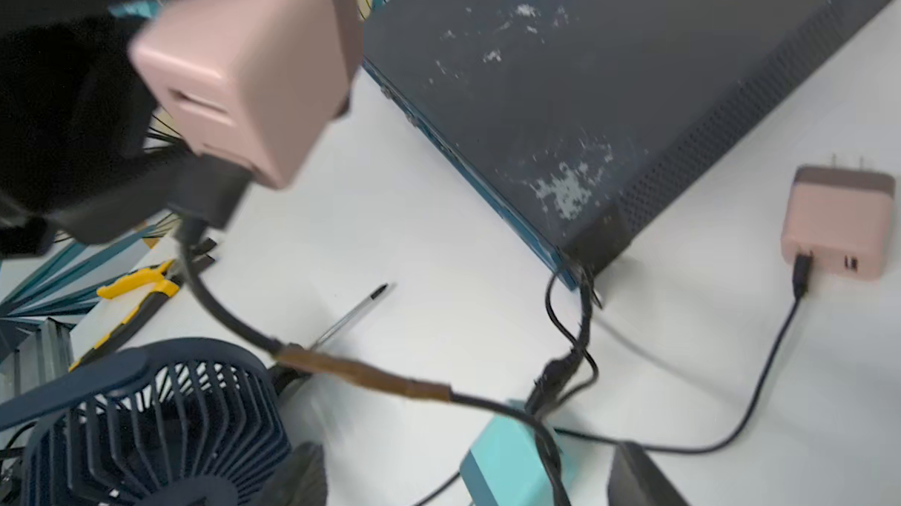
### Side of the teal adapter with respect to the end effector: left or right?
right

### Operator here: in the gripper camera, should I jog up or down to aim at the teal adapter?
down

### please estimate depth for the teal adapter
Answer in centimeters. Number only.
24.0

